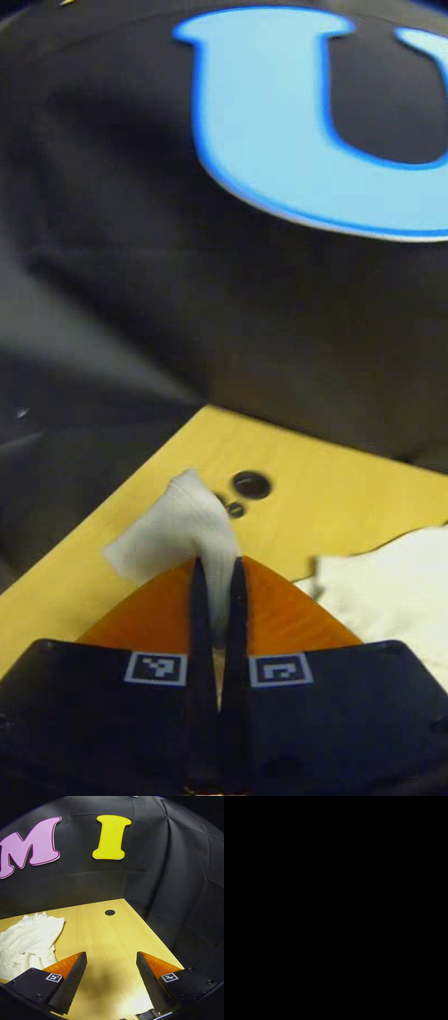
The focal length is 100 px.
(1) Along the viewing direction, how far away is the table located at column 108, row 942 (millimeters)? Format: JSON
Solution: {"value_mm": 371}
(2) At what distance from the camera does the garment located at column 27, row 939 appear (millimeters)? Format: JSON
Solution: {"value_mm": 323}
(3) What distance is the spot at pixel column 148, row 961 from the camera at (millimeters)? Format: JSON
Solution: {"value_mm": 105}
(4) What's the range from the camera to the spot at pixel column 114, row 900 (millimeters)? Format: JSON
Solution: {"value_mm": 700}
